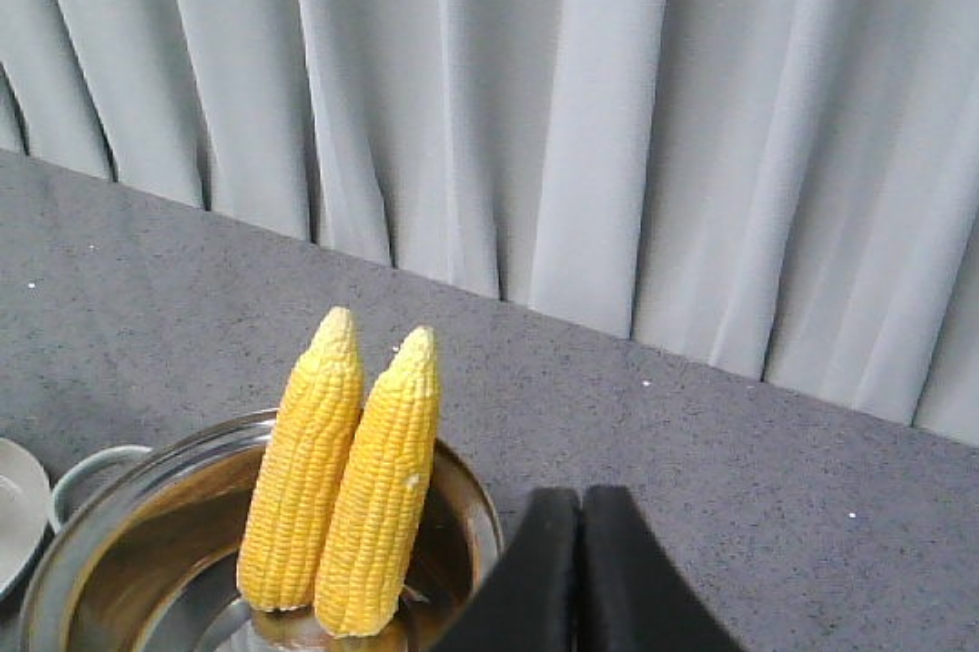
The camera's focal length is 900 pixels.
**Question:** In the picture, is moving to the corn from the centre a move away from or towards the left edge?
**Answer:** towards

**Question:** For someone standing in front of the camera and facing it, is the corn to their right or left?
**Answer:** right

